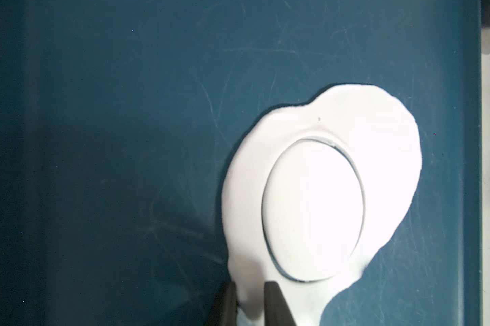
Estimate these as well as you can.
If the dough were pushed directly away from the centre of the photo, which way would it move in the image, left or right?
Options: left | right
right
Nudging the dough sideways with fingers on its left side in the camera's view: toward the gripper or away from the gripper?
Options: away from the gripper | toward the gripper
away from the gripper
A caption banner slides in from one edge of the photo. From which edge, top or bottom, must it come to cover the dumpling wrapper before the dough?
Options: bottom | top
bottom
